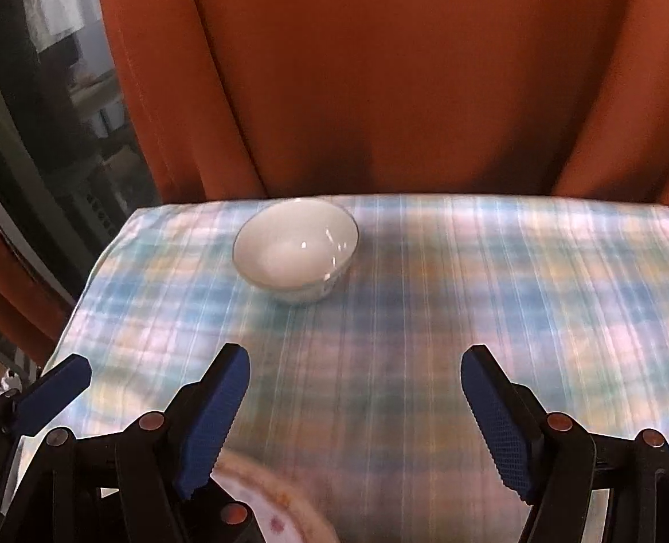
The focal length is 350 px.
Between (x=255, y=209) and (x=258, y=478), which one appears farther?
(x=255, y=209)

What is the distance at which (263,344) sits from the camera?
35.3cm

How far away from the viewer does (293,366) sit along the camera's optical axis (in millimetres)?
334

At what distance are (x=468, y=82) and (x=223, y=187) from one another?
359 millimetres

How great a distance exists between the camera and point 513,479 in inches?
2.69

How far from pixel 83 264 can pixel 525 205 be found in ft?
4.665

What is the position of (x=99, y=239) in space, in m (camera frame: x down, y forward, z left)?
(-0.127, 1.293, 1.028)

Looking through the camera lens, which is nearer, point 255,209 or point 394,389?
point 394,389

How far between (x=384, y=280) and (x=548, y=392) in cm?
21.4

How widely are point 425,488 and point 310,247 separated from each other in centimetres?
27.3

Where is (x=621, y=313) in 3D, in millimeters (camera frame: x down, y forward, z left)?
(55, 319, -340)

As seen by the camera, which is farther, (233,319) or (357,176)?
(357,176)

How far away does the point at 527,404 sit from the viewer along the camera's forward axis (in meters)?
0.078

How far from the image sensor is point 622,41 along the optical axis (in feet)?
0.737

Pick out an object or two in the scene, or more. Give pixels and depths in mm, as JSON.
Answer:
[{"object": "tablecloth", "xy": [529, 300], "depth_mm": 350}]

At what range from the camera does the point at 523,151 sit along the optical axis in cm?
40.8

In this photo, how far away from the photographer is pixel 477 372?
10.0 cm

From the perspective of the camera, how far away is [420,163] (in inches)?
17.49
